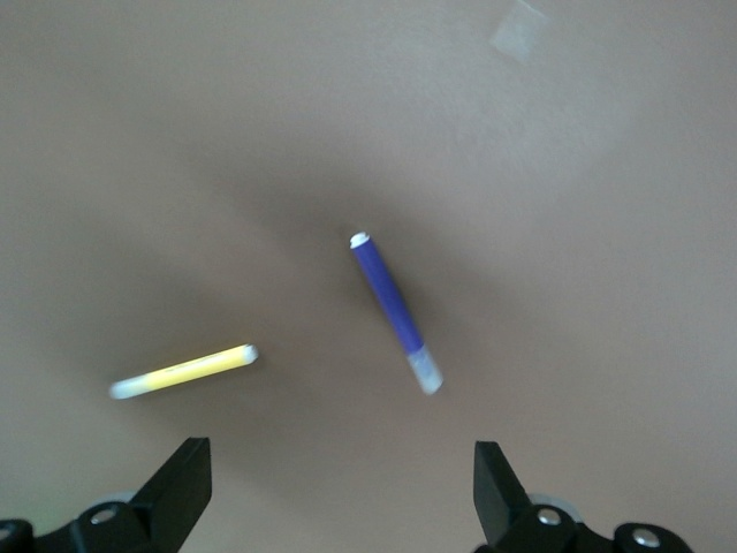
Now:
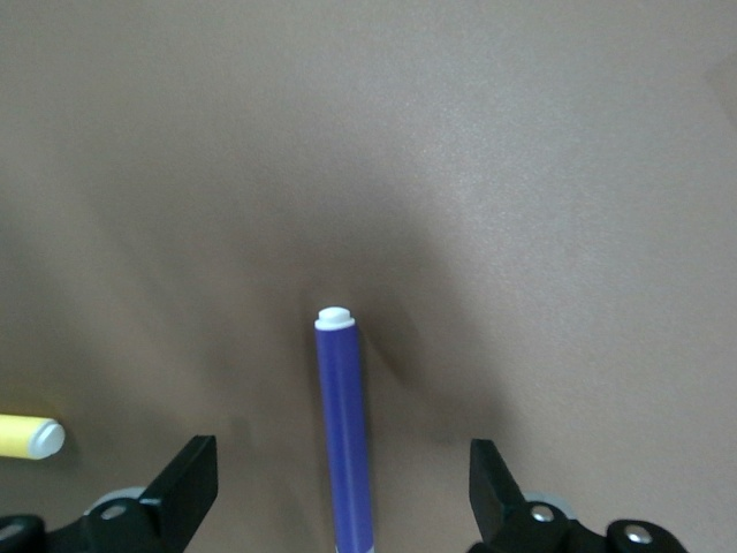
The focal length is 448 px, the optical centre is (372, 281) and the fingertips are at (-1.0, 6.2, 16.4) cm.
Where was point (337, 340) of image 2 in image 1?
[365, 251]
